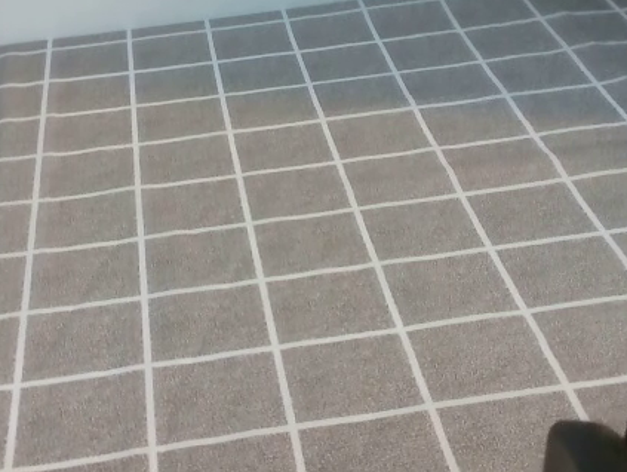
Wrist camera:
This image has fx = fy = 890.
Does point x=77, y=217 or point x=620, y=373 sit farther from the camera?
point x=77, y=217
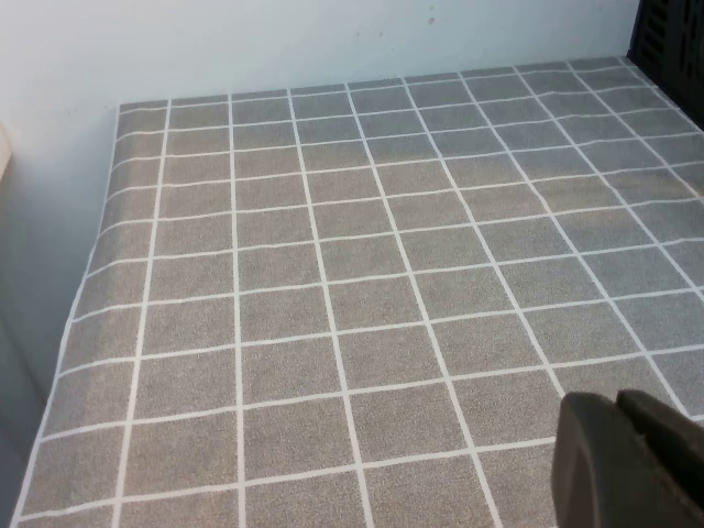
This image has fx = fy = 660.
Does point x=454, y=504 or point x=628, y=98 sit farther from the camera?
point x=628, y=98
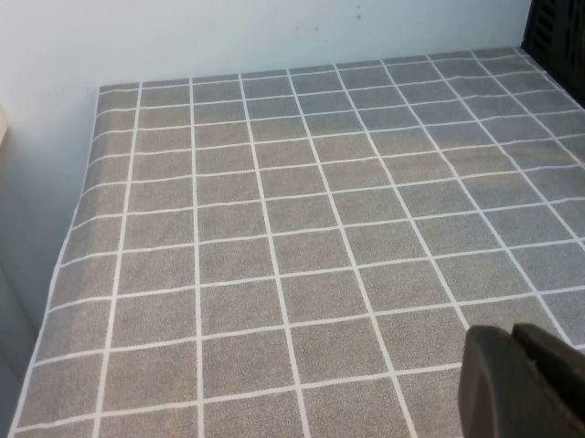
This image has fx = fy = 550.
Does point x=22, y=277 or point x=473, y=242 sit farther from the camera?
point x=22, y=277
